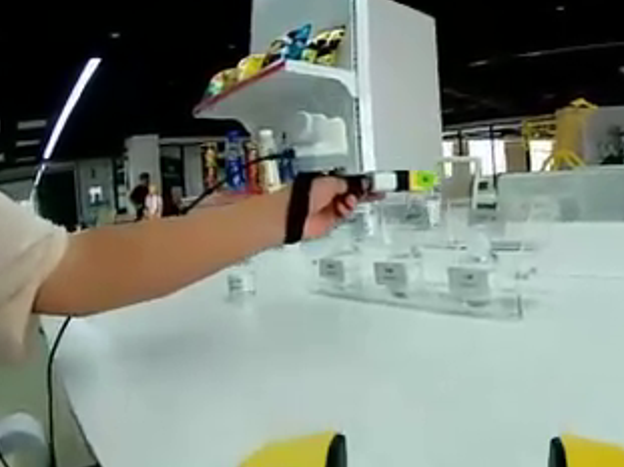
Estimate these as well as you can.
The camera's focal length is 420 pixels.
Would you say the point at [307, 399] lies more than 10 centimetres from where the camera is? Yes
